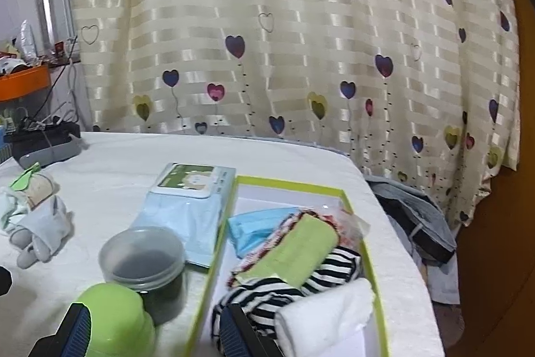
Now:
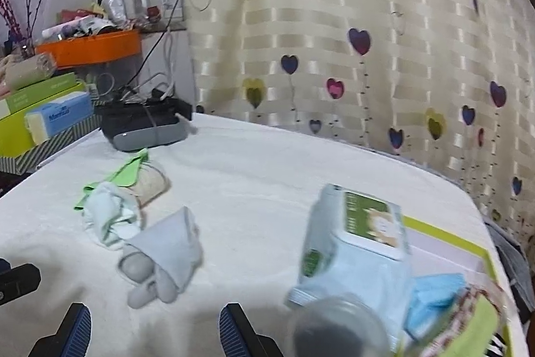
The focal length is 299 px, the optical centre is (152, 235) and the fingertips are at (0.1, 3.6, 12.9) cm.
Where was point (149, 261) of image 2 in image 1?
[28, 232]
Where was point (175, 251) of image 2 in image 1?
[43, 221]
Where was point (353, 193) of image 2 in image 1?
[185, 164]
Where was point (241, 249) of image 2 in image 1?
[102, 222]
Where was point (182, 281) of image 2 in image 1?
[52, 245]
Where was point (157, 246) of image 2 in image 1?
[33, 221]
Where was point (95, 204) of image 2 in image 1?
out of view
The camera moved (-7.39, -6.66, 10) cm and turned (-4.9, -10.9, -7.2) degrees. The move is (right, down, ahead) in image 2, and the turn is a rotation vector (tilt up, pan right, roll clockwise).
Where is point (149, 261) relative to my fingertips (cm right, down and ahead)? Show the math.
Match in image 1: (28, 232)
Lens distortion: small
Corrected for the turn = (28, 232) rotated by (4.9, 10.9, 7.2) degrees = (93, 196)
Shift in y = 196 − 261 = -65 px
Pixels from centre = 196 − 235 = -39 px
Depth = (focal length × move down − pixels from centre × move ahead) / shift = (299 × (-6.66) − (-39) × 10) / (-65) = (-1991.34 − (-390)) / (-65) = -1601.34 / (-65) = 24.6 cm
Right of the camera = (x − centre x) × depth / focal length = (149 − 152) × 24.6 / 299 = -0.2 cm
Down from the camera = (y − centre y) × depth / focal length = (261 − 235) × 24.6 / 299 = 2.1 cm
From the fingertips = (right, down, depth) − fingertips = (-0.2, 2.1, 24.6) − (0.1, 3.6, 12.9) = (-0.3, -1.5, 11.7) cm
Between the fingers? no
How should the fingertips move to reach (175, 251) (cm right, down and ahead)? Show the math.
Match in image 1: (43, 221)
Lens distortion: too large to triangulate
Depth by eye ≈ 23.7 cm
Right of the camera = (x − centre x) × depth / focal length = (175 − 152) × 23.7 / 299 = 1.8 cm
Down from the camera = (y − centre y) × depth / focal length = (251 − 235) × 23.7 / 299 = 1.3 cm
From the fingertips = (right, down, depth) − fingertips = (1.8, 1.3, 23.7) − (0.1, 3.6, 12.9) = (1.7, -2.3, 10.8) cm
Between the fingers? no
